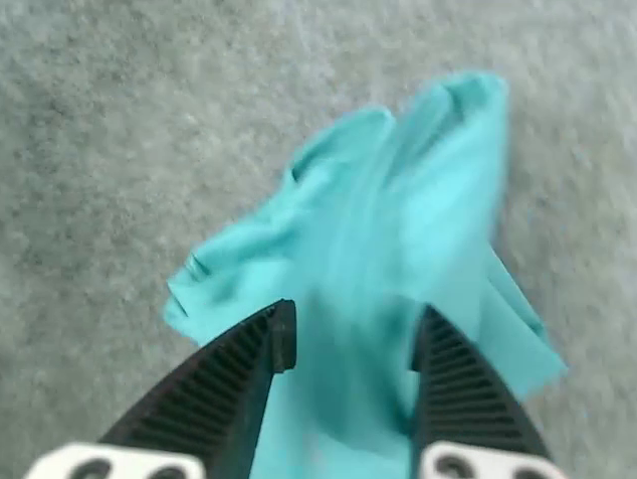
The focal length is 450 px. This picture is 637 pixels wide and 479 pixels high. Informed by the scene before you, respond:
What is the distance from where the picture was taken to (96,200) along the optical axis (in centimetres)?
18.9

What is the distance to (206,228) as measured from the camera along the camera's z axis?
19.4 centimetres

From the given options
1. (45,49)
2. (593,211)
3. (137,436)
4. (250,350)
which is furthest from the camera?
(593,211)

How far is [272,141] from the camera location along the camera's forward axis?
190 millimetres

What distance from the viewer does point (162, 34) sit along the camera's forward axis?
181mm

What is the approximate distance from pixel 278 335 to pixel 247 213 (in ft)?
0.28

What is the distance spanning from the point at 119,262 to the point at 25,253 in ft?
0.12

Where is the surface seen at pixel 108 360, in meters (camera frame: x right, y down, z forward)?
(-0.092, 0.053, 0.201)

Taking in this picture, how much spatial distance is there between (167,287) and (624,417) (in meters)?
0.23

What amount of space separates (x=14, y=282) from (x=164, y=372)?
0.07 metres

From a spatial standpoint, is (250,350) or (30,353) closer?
(250,350)

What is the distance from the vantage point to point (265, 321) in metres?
0.12

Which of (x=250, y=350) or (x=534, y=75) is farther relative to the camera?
(x=534, y=75)

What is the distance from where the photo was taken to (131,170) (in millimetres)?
188

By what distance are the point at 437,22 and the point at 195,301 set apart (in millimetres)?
152

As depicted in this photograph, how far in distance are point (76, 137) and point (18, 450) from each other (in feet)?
0.46

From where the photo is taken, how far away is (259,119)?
0.618 feet

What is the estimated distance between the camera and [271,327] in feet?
0.39

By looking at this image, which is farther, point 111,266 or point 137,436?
point 111,266

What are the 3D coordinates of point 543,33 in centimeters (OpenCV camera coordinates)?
(9.6, -8.8, 19.4)

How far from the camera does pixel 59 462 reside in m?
0.07

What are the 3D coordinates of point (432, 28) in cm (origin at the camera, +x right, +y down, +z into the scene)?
(4.8, -8.8, 18.9)

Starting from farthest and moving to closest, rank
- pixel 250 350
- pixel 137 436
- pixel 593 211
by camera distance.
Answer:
pixel 593 211, pixel 250 350, pixel 137 436
